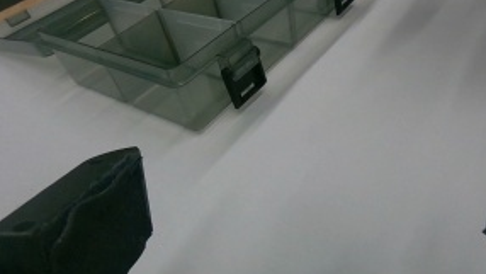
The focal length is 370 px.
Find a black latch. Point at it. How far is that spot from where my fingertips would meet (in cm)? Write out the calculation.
Where the fingertips would meet: pixel (325, 201), depth ≈ 11.2 cm
Black latch: pixel (240, 65), depth ≈ 19.7 cm
Forward = object depth − fingertip depth = 19.7 − 11.2 = 8.5 cm
Right of the fingertips ≈ -3.8 cm
Down from the fingertips ≈ -6.8 cm
Distance = √(forward² + right² + down²) = √(8.5² + (-3.8)² + (-6.8)²) = 11.5 cm
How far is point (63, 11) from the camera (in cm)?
24.3
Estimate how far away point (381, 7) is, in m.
0.276
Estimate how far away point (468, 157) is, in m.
0.170
